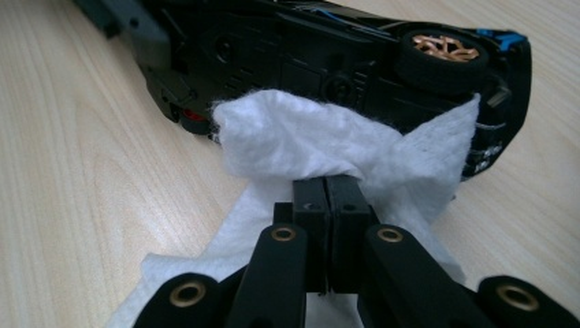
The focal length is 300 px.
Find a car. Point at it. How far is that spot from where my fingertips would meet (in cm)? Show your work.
Where the fingertips would meet: at (313, 181), depth: about 11.2 cm
Car: at (396, 69), depth: about 7.7 cm
Ahead = object depth - fingertip depth = 7.7 - 11.2 = -3.5 cm
Right of the fingertips: about 1.9 cm
Down from the fingertips: about -3.1 cm
Total distance = sqrt(ahead^2 + right^2 + down^2) = sqrt((-3.5)^2 + 1.9^2 + (-3.1)^2) = 5.0 cm
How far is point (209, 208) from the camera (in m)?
0.131
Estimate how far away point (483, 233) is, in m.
0.120
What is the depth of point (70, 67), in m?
0.178
